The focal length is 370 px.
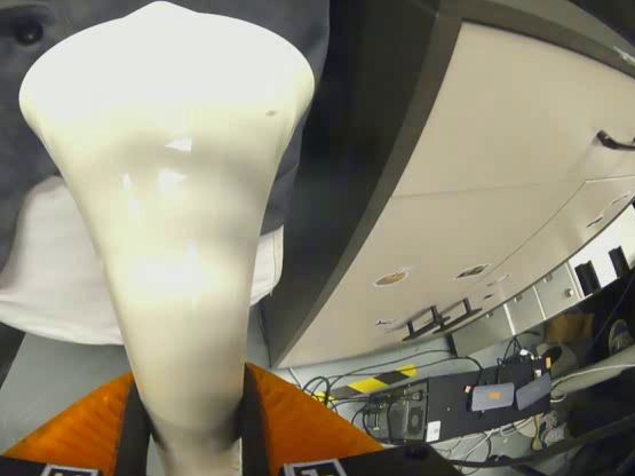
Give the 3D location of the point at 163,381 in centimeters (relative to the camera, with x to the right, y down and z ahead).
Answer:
(-4.7, 5.6, 10.8)

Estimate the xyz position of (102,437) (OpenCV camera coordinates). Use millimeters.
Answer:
(-58, 71, 84)

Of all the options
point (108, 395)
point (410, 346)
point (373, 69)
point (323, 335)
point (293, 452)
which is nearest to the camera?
point (293, 452)

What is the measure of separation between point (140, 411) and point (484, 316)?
46.28 inches

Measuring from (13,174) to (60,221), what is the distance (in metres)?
0.064

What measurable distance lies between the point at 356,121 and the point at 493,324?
1054 millimetres

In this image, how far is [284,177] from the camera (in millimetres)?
294

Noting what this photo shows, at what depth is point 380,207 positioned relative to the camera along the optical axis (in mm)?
293

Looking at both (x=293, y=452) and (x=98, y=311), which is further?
(x=98, y=311)

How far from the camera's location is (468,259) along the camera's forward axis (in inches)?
18.38

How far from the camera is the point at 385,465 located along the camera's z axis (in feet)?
0.246

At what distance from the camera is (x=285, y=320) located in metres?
0.690

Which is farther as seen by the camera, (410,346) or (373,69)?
(410,346)

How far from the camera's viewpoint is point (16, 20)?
119 mm

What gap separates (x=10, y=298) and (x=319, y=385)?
1.051 m

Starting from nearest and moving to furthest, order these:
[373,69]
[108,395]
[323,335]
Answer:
[108,395]
[373,69]
[323,335]

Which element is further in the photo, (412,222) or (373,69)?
(412,222)

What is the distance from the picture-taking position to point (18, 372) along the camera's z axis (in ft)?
2.987

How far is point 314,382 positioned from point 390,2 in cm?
120.5

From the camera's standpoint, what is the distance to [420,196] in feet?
0.953

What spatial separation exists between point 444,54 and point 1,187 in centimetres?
30.8

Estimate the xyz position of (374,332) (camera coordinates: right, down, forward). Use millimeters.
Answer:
(135, 231, 797)

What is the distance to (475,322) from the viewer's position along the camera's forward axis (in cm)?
115.6
